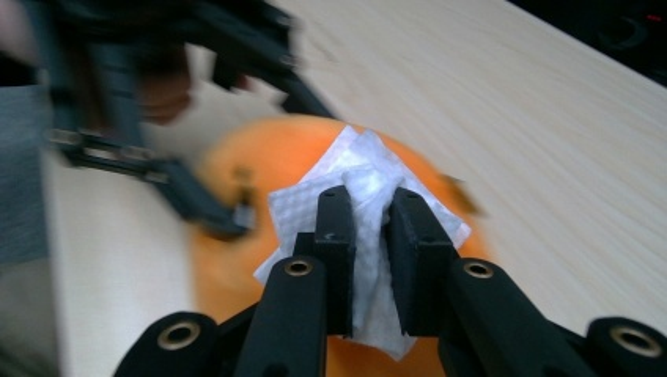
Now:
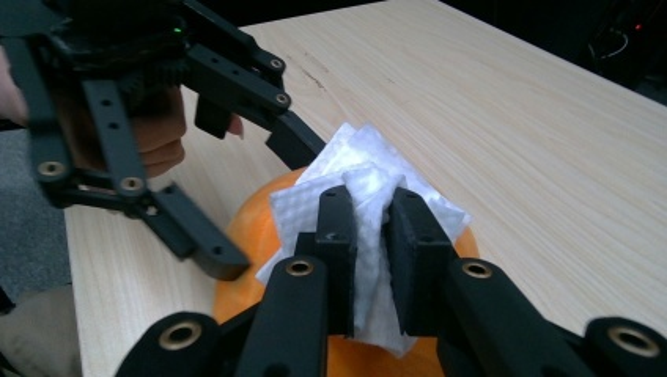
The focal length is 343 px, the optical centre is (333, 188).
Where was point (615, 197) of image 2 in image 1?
[638, 196]
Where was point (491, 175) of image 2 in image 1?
[510, 166]
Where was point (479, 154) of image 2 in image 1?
[497, 143]
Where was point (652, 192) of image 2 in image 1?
out of view
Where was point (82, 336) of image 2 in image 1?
[71, 321]
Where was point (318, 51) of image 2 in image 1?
[330, 21]
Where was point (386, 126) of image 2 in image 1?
[401, 107]
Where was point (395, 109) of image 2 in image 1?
[411, 89]
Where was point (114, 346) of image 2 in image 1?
[106, 332]
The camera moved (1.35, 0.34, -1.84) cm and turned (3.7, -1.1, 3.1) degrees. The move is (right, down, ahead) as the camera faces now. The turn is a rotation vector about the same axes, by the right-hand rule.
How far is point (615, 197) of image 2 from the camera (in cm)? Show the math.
In image 1: (638, 196)
Lens distortion: small
Without the rotation = (638, 196) rotated by (-3.7, 1.1, -3.1) degrees = (651, 202)
Parallax in x = 651 - 615 = 36 px
Pixels from centre = 651 - 333 = 318 px
Depth = (focal length * move right - pixels from centre * move ahead) / parallax = (343 * 1.35 - 318 * (-1.84)) / 36 = (463.05 - (-585.12)) / 36 = 1048.17 / 36 = 29.1 cm
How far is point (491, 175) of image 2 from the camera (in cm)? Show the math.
In image 1: (510, 166)
Lens distortion: small
Without the rotation = (510, 166) rotated by (-3.7, 1.1, -3.1) degrees = (517, 178)
Parallax in x = 517 - 491 = 26 px
Pixels from centre = 517 - 333 = 184 px
Depth = (focal length * move right - pixels from centre * move ahead) / parallax = (343 * 1.35 - 184 * (-1.84)) / 26 = (463.05 - (-338.56)) / 26 = 801.61 / 26 = 30.8 cm
